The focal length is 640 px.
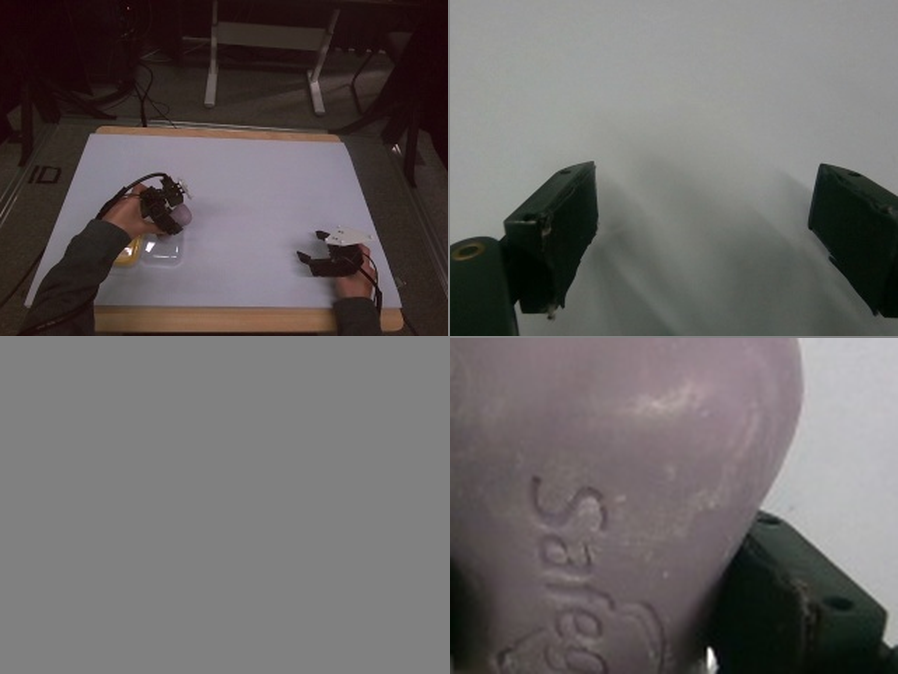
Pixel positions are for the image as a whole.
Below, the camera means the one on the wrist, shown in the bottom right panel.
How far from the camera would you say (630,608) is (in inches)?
3.23

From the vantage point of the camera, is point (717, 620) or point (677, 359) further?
point (717, 620)

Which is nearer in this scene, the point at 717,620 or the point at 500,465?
the point at 500,465

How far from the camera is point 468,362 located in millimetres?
72

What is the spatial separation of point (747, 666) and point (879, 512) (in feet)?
0.35

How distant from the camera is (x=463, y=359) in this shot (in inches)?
2.82

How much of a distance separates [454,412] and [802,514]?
0.12 metres

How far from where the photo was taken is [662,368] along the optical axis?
0.07 m

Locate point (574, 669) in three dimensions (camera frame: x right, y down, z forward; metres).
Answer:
(-0.013, 0.022, 0.084)

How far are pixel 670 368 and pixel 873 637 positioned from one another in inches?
1.47

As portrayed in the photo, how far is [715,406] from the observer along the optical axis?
0.08 metres

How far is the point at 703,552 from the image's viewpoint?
0.275 ft

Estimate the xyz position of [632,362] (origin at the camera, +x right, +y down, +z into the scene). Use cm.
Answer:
(-0.5, -1.6, 7.4)

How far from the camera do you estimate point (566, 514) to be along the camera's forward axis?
7.6 cm

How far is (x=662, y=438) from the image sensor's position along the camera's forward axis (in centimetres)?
7.5

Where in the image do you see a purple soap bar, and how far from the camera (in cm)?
(588, 520), 7.7 cm

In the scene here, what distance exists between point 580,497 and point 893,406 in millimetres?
132
